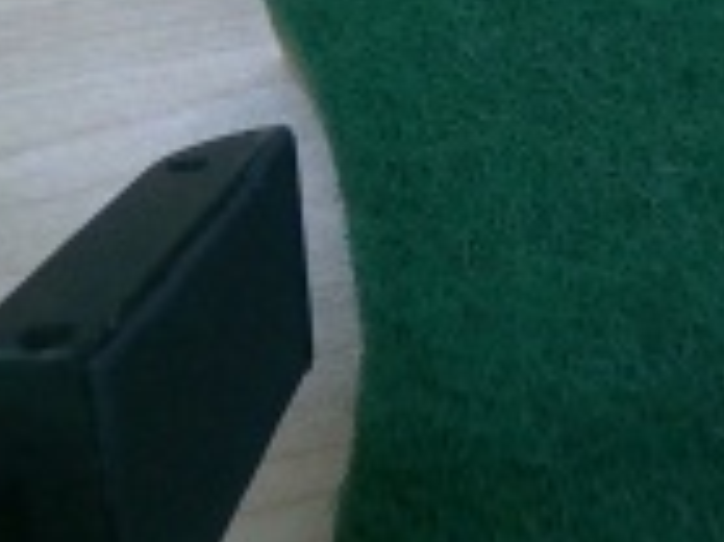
[request] What's the front-to-back distance from the spot at column 2, row 336 to the spot at column 242, row 75, relative to the camera (inches)? Reply in plain English.
[reply] Just about 3.4 in.
[request] Let me know whether the spot at column 23, row 336 is farther from the camera than 2 in. Yes or no?
[reply] Yes.
[request] Compared with the spot at column 106, row 351, is the spot at column 710, row 528 closer to the camera? Yes or no?
[reply] No.
[request] Let me know the depth of the spot at column 346, row 169. (in inches) Reply in plain English.
[reply] It's 5.2 in away.
[request] distance from the spot at column 2, row 466 to the spot at column 106, row 351 (inches)? Reply in plain English.
[reply] Best guess: 0.4 in.
[request] Estimate the distance between the camera and the spot at column 2, row 466. (in inches) Reply in plain English.
[reply] Around 2.9 in.
